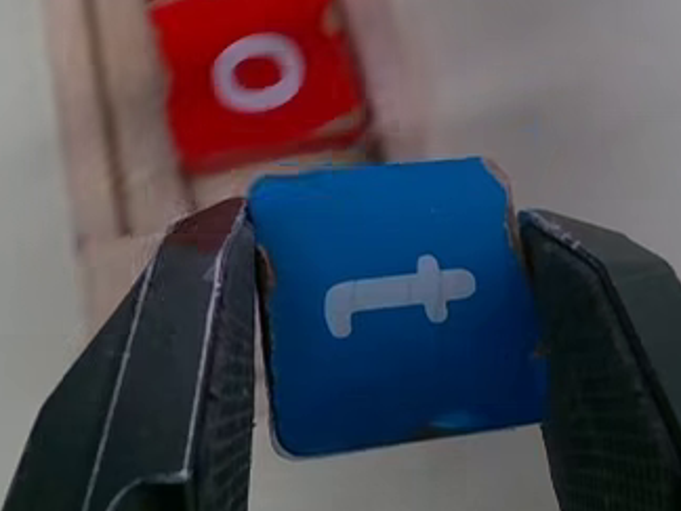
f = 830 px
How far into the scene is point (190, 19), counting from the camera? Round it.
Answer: 0.14 m.
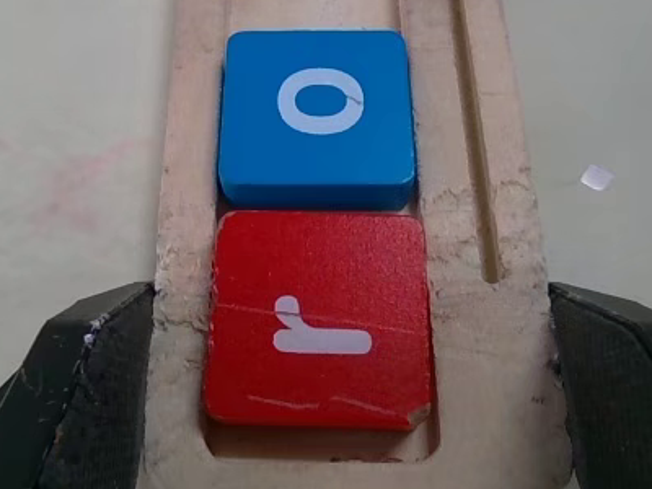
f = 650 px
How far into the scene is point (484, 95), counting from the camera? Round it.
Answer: 0.11 m.
